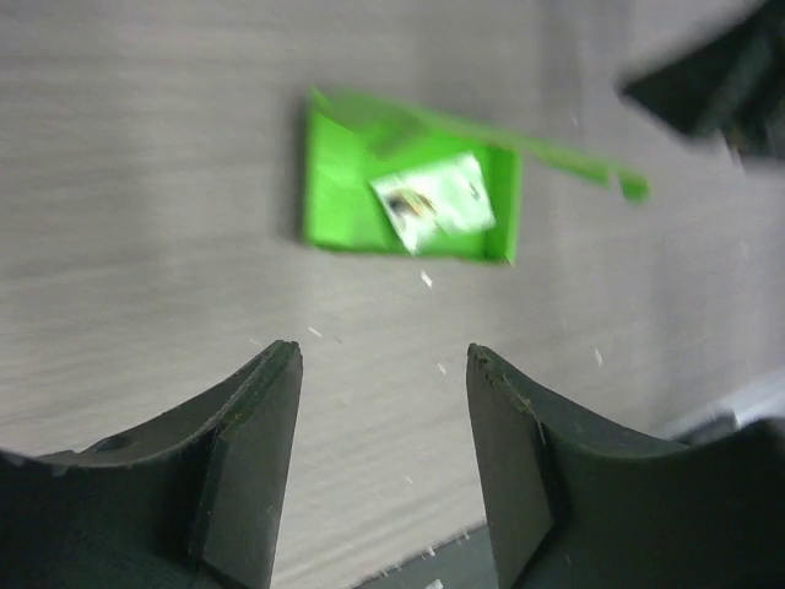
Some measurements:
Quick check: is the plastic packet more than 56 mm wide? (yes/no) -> No.
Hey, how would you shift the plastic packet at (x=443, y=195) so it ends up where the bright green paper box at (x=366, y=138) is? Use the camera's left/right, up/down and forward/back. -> Left 47 mm / up 28 mm / back 25 mm.
